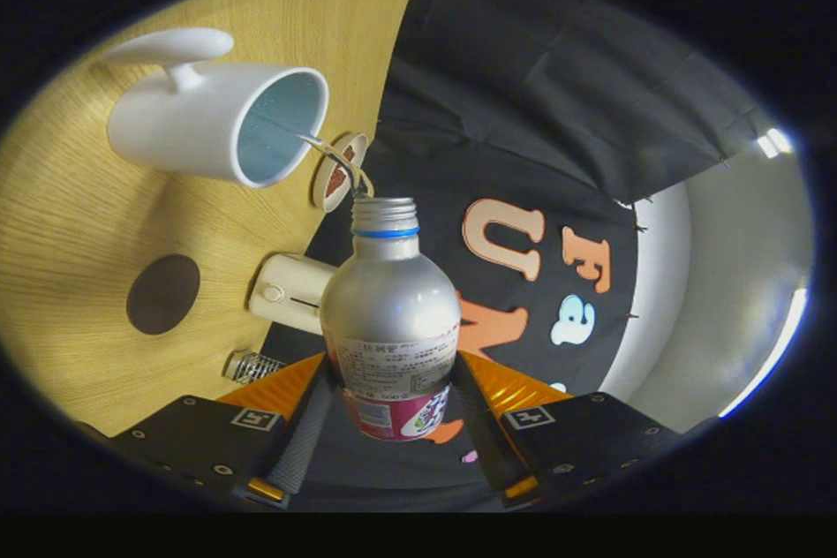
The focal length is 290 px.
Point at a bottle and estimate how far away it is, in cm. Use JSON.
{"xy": [388, 305], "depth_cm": 10.4}
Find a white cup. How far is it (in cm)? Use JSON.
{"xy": [187, 124], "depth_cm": 9.3}
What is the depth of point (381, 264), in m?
0.112
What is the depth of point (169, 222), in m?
0.191
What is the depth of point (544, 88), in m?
0.591
